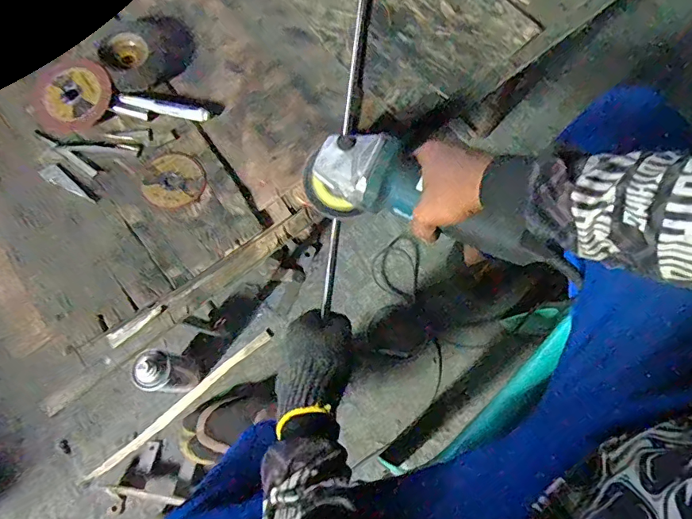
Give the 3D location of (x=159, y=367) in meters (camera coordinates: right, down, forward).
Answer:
(-0.291, 0.169, 0.707)

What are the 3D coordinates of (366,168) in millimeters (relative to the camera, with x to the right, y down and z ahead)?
(20, -88, 438)

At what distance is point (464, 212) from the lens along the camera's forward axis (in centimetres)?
39.7

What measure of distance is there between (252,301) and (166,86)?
0.436 m

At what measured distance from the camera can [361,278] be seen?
0.901m

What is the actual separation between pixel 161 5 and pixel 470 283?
67.6cm

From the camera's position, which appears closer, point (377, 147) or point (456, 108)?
point (377, 147)

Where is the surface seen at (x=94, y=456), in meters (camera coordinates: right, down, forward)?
(-0.443, 0.348, 0.801)

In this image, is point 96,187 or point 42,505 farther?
point 42,505

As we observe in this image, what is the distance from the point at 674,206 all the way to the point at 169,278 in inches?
17.56

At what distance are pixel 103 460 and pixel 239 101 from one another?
0.665 meters

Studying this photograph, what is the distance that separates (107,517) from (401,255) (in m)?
0.701

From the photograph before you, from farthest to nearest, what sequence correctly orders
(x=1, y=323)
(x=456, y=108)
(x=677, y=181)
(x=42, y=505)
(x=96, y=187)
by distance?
(x=42, y=505), (x=456, y=108), (x=96, y=187), (x=1, y=323), (x=677, y=181)

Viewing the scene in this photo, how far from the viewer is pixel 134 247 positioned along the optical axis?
49.2 cm

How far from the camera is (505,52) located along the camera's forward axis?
591 millimetres

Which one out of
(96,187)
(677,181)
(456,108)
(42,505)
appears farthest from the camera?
(42,505)

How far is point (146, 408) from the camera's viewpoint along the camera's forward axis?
856 mm

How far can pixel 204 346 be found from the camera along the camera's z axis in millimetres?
809

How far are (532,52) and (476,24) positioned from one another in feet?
0.268

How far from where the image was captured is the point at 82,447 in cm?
80.5

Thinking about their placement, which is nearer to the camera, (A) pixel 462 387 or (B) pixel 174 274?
(B) pixel 174 274

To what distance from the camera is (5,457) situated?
794 mm

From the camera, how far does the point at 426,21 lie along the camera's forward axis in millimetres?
603
